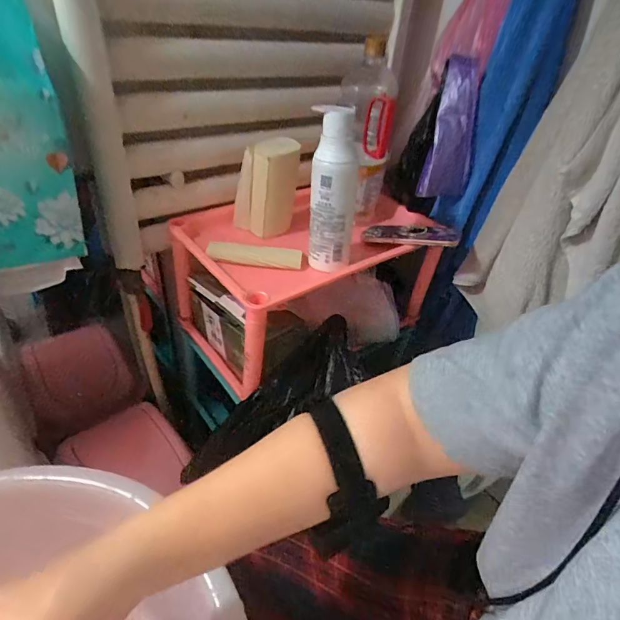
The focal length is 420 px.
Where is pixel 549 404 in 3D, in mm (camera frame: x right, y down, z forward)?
(130, 51, 227)

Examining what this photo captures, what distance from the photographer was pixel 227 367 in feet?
2.37

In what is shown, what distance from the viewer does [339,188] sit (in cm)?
58.0

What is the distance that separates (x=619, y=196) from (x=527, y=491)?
0.50 meters

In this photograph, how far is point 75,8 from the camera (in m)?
0.48

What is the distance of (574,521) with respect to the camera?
258 millimetres

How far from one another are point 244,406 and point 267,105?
578 mm

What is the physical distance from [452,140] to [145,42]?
0.56m

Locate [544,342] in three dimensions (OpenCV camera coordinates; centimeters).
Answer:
(13.4, 1.9, 23.8)

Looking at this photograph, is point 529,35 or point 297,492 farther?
point 529,35

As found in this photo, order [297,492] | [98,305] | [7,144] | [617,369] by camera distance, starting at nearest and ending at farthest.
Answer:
[617,369], [297,492], [7,144], [98,305]

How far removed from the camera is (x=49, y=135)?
1.621 feet

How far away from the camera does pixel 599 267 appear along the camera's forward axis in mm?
598

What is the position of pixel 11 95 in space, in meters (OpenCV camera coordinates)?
(-0.329, -0.236, 0.461)

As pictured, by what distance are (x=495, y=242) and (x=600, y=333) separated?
1.805 ft

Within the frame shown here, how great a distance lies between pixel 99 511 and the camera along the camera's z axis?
1.458 ft

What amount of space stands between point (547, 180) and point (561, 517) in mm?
522

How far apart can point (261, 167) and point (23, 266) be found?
368 millimetres

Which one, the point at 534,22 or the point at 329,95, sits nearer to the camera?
the point at 534,22

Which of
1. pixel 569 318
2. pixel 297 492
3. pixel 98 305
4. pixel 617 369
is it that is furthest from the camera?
pixel 98 305

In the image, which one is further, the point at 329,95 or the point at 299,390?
the point at 329,95

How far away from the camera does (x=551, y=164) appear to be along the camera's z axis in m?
0.61

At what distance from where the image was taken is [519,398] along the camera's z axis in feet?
0.79
